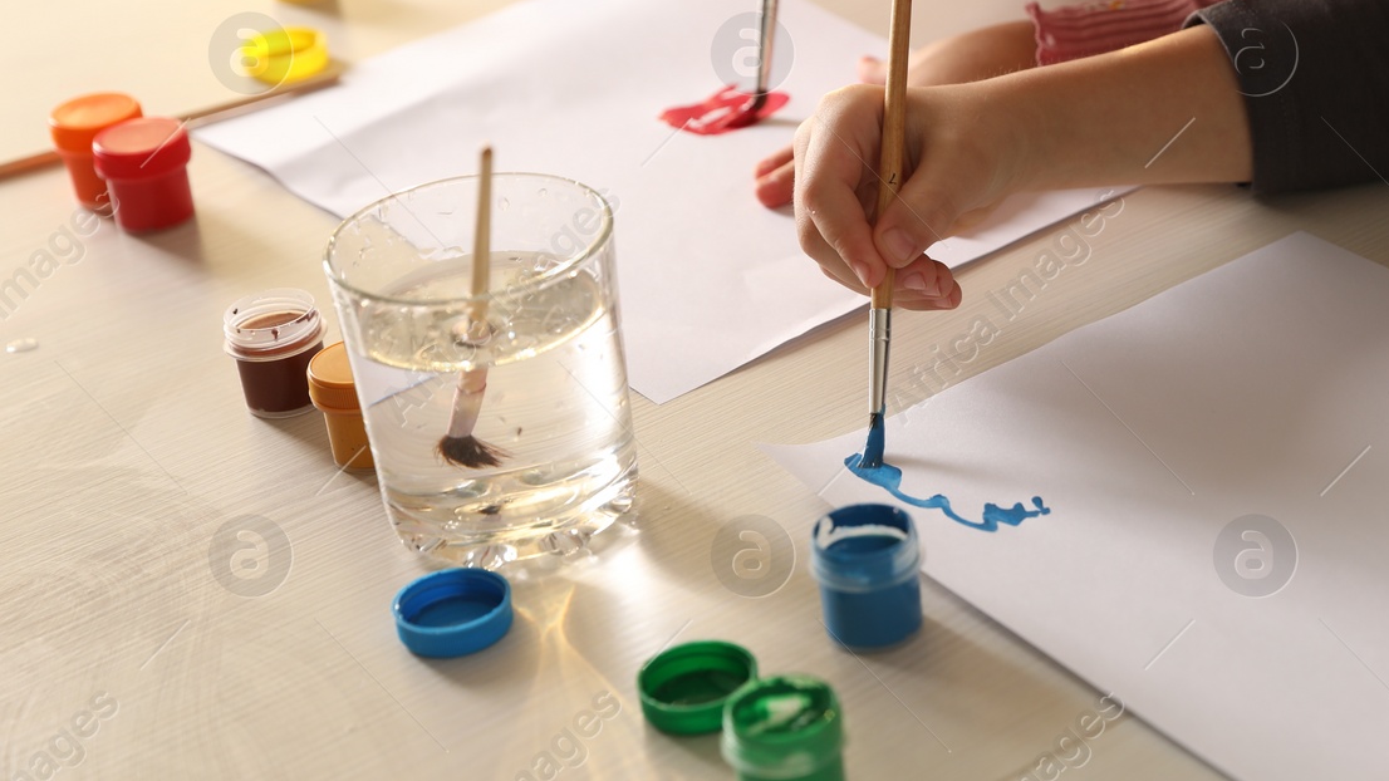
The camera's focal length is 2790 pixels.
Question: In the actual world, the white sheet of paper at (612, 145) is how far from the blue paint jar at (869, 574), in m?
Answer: Looks like 0.31 m.

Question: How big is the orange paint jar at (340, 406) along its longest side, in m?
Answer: 0.04 m end to end.

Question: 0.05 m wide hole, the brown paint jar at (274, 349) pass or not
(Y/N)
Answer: Y

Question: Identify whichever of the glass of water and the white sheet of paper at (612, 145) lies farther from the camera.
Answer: Probably the white sheet of paper.

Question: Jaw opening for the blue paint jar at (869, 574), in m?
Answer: Something like 0.04 m.

